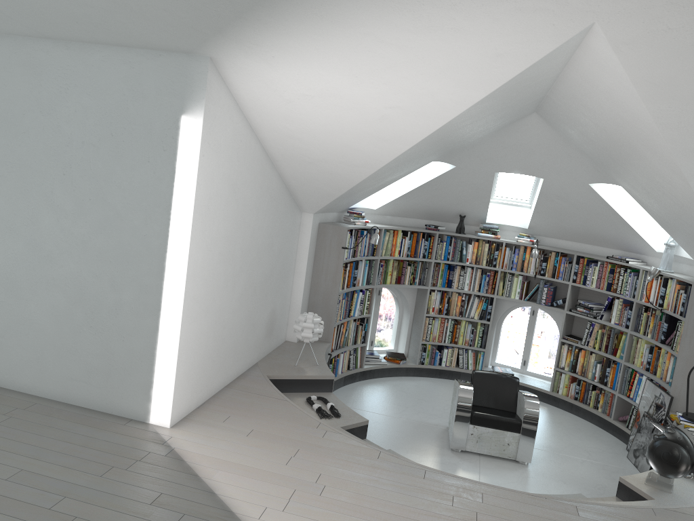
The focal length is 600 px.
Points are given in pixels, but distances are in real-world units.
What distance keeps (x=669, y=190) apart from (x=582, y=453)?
3.21 metres

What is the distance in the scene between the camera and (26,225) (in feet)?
14.5

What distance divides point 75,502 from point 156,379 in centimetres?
111

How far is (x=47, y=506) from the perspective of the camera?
321 cm

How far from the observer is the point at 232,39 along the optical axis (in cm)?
376

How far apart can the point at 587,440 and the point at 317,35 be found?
5725mm

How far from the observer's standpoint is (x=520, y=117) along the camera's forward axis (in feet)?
20.1

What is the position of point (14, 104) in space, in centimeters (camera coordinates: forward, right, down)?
(436, -241, -100)

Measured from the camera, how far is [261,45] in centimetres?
376

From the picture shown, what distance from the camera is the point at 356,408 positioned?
6946 mm

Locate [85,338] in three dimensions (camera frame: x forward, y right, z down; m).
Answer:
(4.39, -1.91, 0.70)

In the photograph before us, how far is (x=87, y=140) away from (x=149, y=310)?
128cm

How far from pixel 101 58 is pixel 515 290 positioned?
19.8ft

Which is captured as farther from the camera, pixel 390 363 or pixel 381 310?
pixel 381 310

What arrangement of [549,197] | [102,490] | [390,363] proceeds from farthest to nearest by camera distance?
[390,363]
[549,197]
[102,490]

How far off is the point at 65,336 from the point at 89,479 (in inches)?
50.2

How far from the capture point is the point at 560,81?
14.5 feet

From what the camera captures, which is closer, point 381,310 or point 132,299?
point 132,299

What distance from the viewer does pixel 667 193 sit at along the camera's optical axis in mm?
4969

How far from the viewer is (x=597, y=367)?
24.7 ft

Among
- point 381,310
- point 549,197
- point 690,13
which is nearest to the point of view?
point 690,13

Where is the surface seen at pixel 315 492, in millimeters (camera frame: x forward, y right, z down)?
(3722, -195, 1546)
